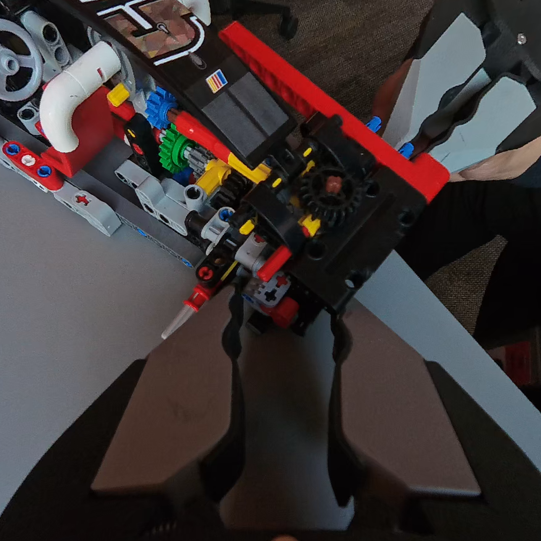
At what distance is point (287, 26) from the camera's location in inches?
47.38

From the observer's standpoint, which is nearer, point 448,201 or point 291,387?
point 291,387

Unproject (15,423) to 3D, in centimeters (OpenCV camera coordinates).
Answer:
(-9.8, 6.1, 12.9)

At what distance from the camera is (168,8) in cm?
12.1

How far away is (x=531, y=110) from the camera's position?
19.0cm

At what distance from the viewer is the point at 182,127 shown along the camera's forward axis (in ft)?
0.43

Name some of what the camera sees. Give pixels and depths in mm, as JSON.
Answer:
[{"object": "multicoloured plastic brick car chassis", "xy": [278, 199], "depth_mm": 113}]

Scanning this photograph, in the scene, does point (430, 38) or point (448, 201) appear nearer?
point (430, 38)

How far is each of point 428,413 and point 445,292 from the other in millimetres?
967

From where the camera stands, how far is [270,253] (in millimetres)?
123

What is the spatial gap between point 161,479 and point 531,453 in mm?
163

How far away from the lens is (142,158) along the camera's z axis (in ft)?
0.50

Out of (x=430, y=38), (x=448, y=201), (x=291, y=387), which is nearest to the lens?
(x=291, y=387)

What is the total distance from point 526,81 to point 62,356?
0.882 ft

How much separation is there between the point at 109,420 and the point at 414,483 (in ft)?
0.21

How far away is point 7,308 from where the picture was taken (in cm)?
14.7

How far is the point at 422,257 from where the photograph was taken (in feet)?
1.75

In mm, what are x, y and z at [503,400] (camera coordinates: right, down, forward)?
(108, 61, 143)
